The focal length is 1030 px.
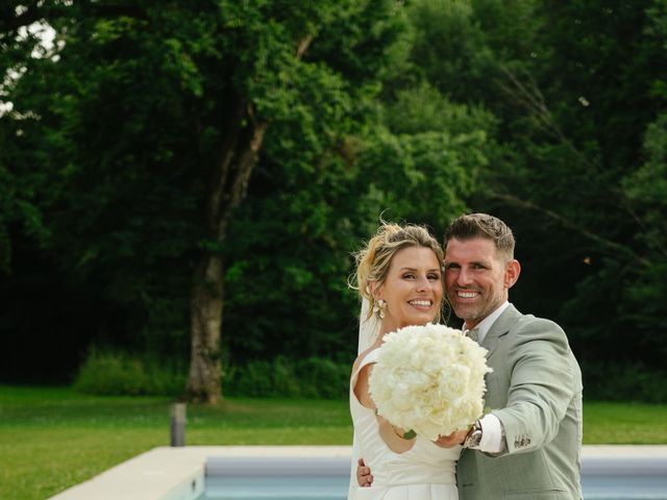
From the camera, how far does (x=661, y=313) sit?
22922 millimetres

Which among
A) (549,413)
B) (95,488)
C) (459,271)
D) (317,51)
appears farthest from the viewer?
(317,51)

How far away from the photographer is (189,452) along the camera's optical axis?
35.6 feet

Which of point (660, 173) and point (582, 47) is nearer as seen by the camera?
point (660, 173)

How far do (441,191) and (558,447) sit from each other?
52.9ft

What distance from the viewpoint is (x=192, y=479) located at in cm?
933

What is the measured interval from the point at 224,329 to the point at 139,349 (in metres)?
3.27

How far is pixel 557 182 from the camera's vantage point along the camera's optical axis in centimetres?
2467

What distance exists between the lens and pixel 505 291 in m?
3.48

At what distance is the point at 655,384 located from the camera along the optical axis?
893 inches

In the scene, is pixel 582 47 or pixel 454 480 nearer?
pixel 454 480

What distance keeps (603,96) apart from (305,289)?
8.78 metres

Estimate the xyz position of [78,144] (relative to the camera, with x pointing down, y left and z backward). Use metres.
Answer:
(-2.01, 4.85, -19.64)

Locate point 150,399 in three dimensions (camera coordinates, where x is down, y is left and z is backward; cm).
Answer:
(310, 380, -2141)

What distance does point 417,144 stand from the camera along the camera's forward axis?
19.6 metres

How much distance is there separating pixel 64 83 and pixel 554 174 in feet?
41.3

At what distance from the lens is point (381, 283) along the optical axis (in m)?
3.72

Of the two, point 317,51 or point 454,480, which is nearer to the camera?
point 454,480

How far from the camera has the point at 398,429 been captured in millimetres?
2969

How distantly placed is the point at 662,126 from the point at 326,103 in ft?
27.1

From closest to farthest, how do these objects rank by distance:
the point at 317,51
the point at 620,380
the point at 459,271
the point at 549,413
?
the point at 549,413
the point at 459,271
the point at 317,51
the point at 620,380

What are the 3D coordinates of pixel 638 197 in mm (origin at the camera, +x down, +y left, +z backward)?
(-1128, -6536, -22109)

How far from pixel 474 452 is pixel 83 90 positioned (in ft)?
51.5
